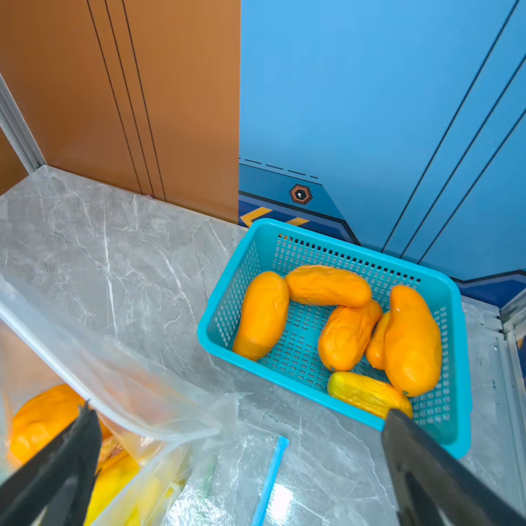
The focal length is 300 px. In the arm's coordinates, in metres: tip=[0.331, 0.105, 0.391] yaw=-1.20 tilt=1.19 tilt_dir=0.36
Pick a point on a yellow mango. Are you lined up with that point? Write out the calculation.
Yellow mango: at (319, 286)
Where the gripper would land if lowered straight down: (237, 508)
Gap right in the picture ≈ 0.134 m
Gap up in the picture ≈ 0.272 m
Picture right, in the arm's axes = (cos(yaw), sin(yaw)) = (cos(-1.20), sin(-1.20)) = (0.362, -0.932)
Picture up, in the arm's axes = (-sin(yaw), cos(yaw)) = (0.932, 0.362)
Move = gap right · picture right + gap up · picture up = 0.134 · (0.362, -0.932) + 0.272 · (0.932, 0.362) = (0.302, -0.026) m
New position = tip + move = (0.331, 0.105) + (0.302, -0.026) = (0.633, 0.079) m
Length of the move = √(0.302² + (-0.026)²) = 0.303 m
Lined up (within 0.02 m)? 0.303 ≥ 0.02, so no
